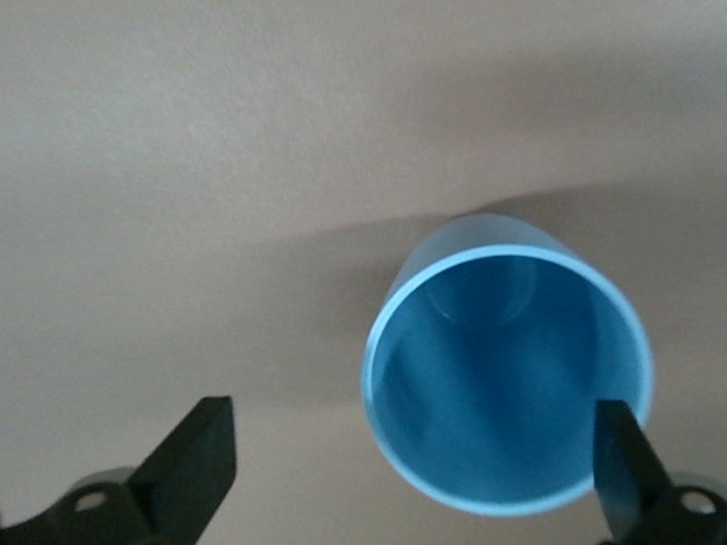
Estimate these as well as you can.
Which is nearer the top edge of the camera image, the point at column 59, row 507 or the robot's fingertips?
the robot's fingertips
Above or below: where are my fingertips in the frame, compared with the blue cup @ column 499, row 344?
below
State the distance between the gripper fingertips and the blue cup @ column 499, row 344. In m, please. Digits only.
0.092
